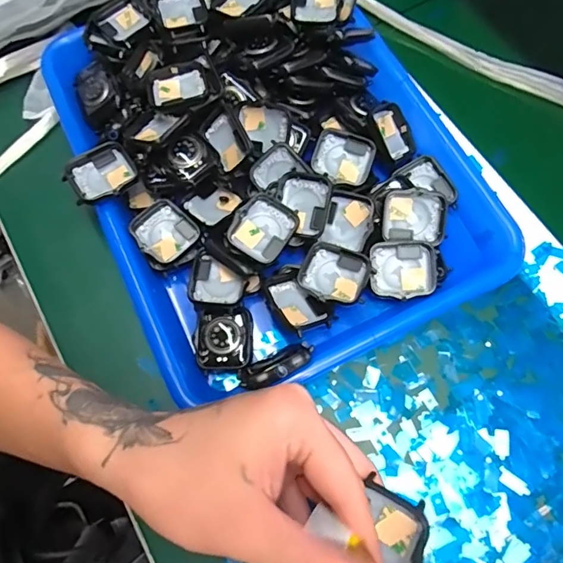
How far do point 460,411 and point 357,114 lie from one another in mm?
222

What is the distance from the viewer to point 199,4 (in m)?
0.364

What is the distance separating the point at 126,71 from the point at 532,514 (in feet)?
1.364

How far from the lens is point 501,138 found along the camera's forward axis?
19.83 inches

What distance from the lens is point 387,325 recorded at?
0.977ft

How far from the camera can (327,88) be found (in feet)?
1.185

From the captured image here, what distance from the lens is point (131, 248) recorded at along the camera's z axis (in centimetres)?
33.6

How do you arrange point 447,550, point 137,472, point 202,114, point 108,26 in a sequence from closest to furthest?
point 137,472 < point 447,550 < point 202,114 < point 108,26

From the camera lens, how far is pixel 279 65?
0.342 m

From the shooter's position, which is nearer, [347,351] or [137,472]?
[137,472]

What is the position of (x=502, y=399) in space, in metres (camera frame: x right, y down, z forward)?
(0.142, 0.076, 0.303)

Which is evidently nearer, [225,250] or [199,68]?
[225,250]

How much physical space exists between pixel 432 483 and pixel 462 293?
120 millimetres

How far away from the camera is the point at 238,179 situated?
344 mm

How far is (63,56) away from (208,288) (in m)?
0.231

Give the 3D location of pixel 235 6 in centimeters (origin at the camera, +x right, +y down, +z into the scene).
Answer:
(-3.5, -21.0, 36.0)

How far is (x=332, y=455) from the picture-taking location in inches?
7.63

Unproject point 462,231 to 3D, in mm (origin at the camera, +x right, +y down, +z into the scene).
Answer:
(129, -36, 336)

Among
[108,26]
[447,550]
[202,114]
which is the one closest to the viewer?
[447,550]

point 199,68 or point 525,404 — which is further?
point 199,68

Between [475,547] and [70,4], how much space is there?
49.5 cm

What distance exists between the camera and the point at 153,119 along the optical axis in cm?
34.9

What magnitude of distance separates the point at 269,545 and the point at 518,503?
0.592 ft
